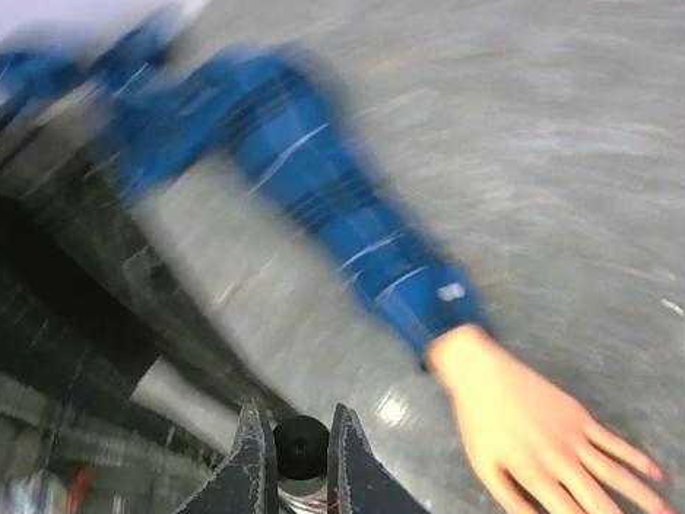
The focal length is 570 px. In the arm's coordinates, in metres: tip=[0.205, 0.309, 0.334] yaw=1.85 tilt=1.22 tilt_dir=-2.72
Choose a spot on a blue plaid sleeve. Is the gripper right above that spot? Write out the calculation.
Blue plaid sleeve: pixel (251, 105)
Spot straight below the gripper: (458, 493)
Gap right in the image ≈ -0.147 m
Gap up in the image ≈ 0.343 m
Image right, in the arm's axes = (cos(yaw), sin(yaw)) = (cos(1.85), sin(1.85)) = (-0.276, 0.961)
Image up, in the arm's axes = (-sin(yaw), cos(yaw)) = (-0.961, -0.276)
Move = gap right * image right + gap up * image up = -0.147 * (-0.276, 0.961) + 0.343 * (-0.961, -0.276) = (-0.289, -0.236) m
Target = tip + move = (0.205, 0.309) + (-0.289, -0.236) = (-0.084, 0.073) m
Length of the move = sqrt((-0.289)^2 + (-0.236)^2) = 0.373 m
Lined up (within 0.02 m)? 0.373 >= 0.02, so no
